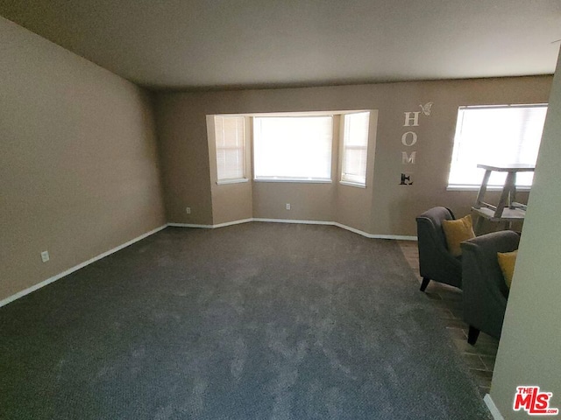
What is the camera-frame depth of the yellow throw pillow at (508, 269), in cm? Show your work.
Edges: (515, 250), (508, 288)
Actual size across the view ~ 27.7 cm
Size in pixels = sqrt((515 - 508)**2 + (288 - 250)**2) = 39 px
Focal length ~ 260 px
Distance from the camera = focal length * actual size / size in pixels = 260 * 27.7 / 39 = 184.7 cm
